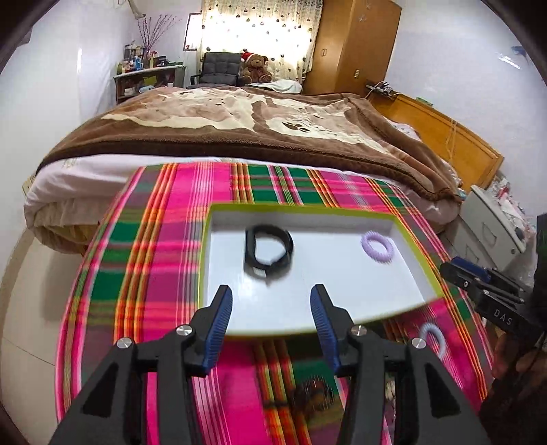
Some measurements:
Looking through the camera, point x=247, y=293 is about 8 in away.
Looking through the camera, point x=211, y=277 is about 8 in away.
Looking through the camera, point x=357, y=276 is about 9 in away.
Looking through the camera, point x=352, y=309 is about 8 in away.
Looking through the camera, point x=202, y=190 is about 12 in away.
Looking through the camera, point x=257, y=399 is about 5 in away.
